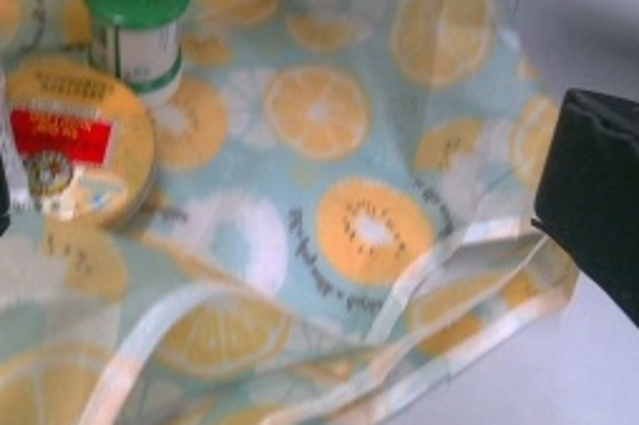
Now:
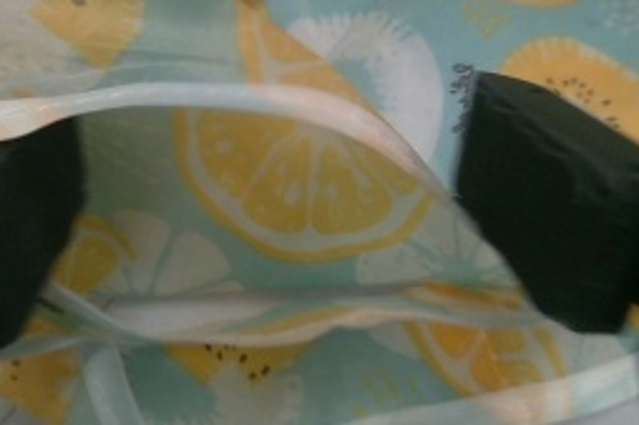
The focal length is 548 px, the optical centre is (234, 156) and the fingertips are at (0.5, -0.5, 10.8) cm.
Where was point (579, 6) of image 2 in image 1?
[359, 152]
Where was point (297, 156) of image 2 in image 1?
[210, 323]
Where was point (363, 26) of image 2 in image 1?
[230, 197]
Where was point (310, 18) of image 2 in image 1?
[196, 198]
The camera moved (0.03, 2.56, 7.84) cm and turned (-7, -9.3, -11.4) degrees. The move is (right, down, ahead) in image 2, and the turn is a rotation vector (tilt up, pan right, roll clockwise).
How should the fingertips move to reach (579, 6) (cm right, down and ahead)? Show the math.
Match in image 1: (359, 152)
Lens distortion: small
Without the rotation = (359, 152) rotated by (7, 9.3, 11.4) degrees = (463, 119)
Parallax in x = 463 - 579 = -116 px
Pixels from centre = 463 - 234 = 229 px
Depth = (focal length * move right - pixels from centre * move ahead) / parallax = (548 * 0.03 - 229 * 7.84) / (-116) = (16.44 - 1795.36) / (-116) = -1778.92 / (-116) = 15.3 cm
Right of the camera ≈ 9.8 cm
Down from the camera ≈ -4.2 cm
Offset = (right, down, depth) - fingertips = (9.8, -4.2, 15.3) - (0.5, -0.5, 10.8) = (9.3, -3.7, 4.5) cm
Between the fingers? no
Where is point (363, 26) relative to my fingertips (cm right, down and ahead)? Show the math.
Match in image 1: (230, 197)
Lens distortion: small
Without the rotation = (230, 197) rotated by (7, 9.3, 11.4) degrees = (318, 138)
Parallax in y = 138 - 26 = 112 px
Pixels from centre = 138 - 156 = -18 px
Depth = (focal length * move down - pixels from centre * move ahead) / parallax = (548 * 2.56 - (-18) * 7.84) / 112 = (1402.88 - (-141.12)) / 112 = 1544 / 112 = 13.8 cm
Right of the camera = (x - centre x) * depth / focal length = (363 - 234) * 13.8 / 548 = 3.2 cm
Down from the camera = (y - centre y) * depth / focal length = (26 - 156) * 13.8 / 548 = -3.3 cm
Offset = (right, down, depth) - fingertips = (3.2, -3.3, 13.8) - (0.5, -0.5, 10.8) = (2.7, -2.8, 3.0) cm
Between the fingers? no
